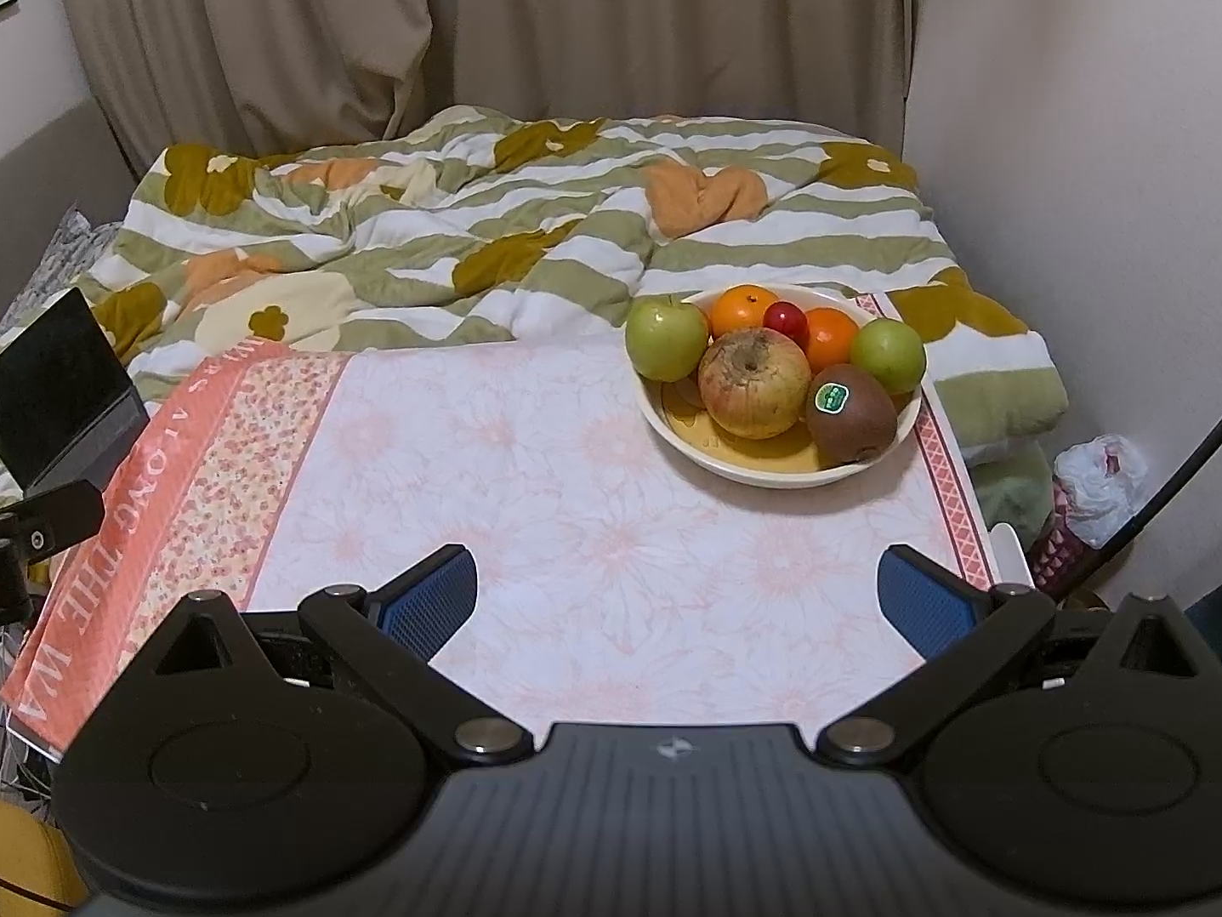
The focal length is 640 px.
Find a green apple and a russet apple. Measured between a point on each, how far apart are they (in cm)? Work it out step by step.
Green apple: at (665, 337), depth: about 40.6 cm
Russet apple: at (753, 383), depth: about 38.3 cm
Difference across the image: about 6.1 cm
Depth difference = 40.6 - 38.3 = 2.3 cm
Distance = sqrt(difference across the image^2 + depth difference^2) = sqrt(6.1^2 + 2.3^2) = 6.5 cm
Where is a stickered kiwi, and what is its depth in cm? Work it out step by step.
Position in the image: (851, 412)
Edges: (827, 368), (871, 458)
Size in pixels = sqrt((871 - 827)^2 + (458 - 368)^2) = 100 px
Actual size: about 6.1 cm
Depth = focal length * actual size / size in pixels = 640 * 6.1 / 100 = 39.0 cm
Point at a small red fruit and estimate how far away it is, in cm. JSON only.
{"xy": [785, 318], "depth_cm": 42.5}
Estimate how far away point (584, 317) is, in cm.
79.8
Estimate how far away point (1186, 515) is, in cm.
60.1
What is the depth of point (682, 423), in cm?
43.6
